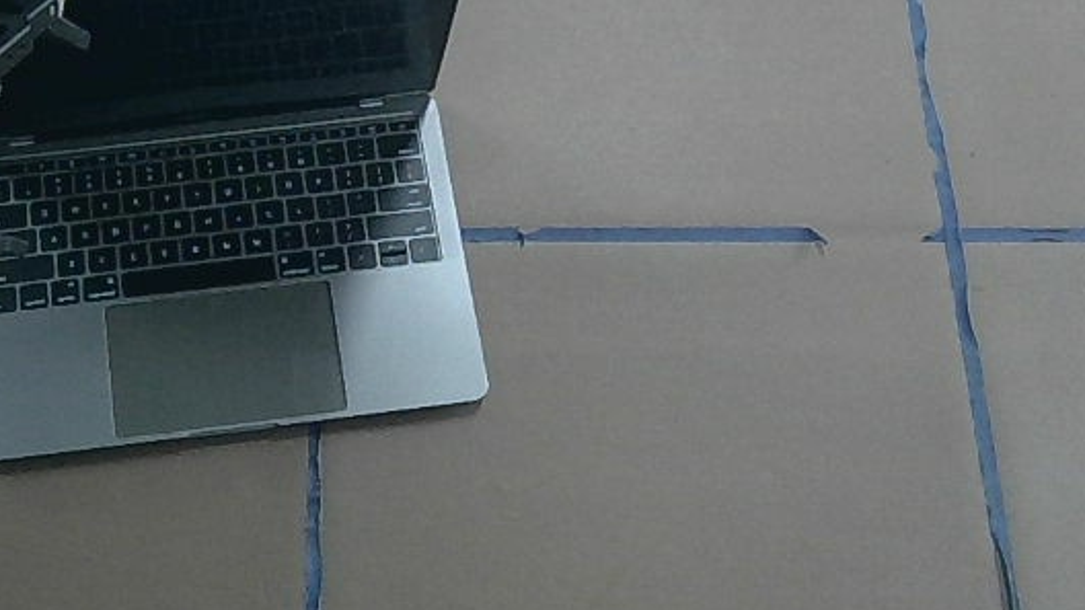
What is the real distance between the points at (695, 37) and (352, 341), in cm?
31.7
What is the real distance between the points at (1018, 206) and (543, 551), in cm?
38.2
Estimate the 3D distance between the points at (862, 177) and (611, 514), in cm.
28.6
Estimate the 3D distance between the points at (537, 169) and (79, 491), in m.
0.35
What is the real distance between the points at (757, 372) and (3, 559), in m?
0.46
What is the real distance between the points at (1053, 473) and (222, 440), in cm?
49.0
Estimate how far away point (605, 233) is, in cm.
89.9
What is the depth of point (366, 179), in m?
0.90
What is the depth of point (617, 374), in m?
0.86
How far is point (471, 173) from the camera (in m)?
0.91
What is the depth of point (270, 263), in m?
0.88
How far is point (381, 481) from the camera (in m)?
0.84
